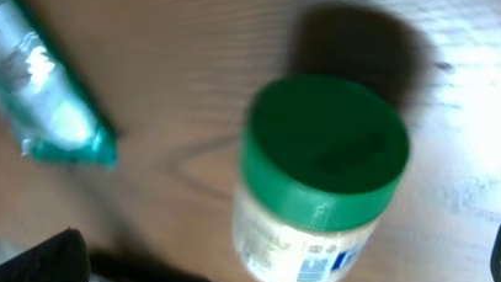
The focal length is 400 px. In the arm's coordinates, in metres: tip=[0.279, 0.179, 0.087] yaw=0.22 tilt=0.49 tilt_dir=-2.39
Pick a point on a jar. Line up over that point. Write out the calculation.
Jar: pixel (326, 142)
Going straight down, the gripper lands at: (385, 64)
Gap right in the picture ≈ -0.009 m
Gap up in the picture ≈ -0.009 m
Picture right, in the arm's axes = (cos(yaw), sin(yaw)) = (cos(0.22), sin(0.22)) = (0.976, 0.218)
Picture up, in the arm's axes = (-sin(yaw), cos(yaw)) = (-0.218, 0.976)
Move = gap right * picture right + gap up * picture up = -0.009 * (0.976, 0.218) + (-0.009) * (-0.218, 0.976) = (-0.007, -0.011) m
Goal = tip + move = (0.279, 0.179) + (-0.007, -0.011) = (0.272, 0.168) m
Length of the move = sqrt((-0.007)^2 + (-0.011)^2) = 0.013 m
Lined up before the move (within 0.02 m)? 0.013 < 0.02, so yes
